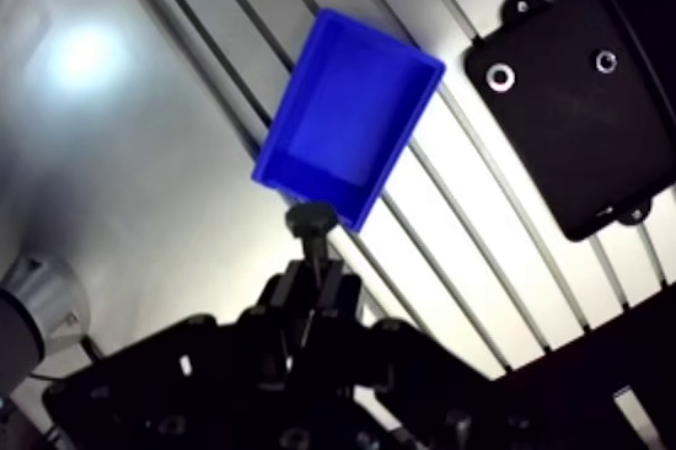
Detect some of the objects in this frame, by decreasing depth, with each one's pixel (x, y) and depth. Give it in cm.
blue plastic bin: [355, 95], 40.8 cm
metal nut: [500, 78], 38.7 cm
metal nut: [606, 62], 36.8 cm

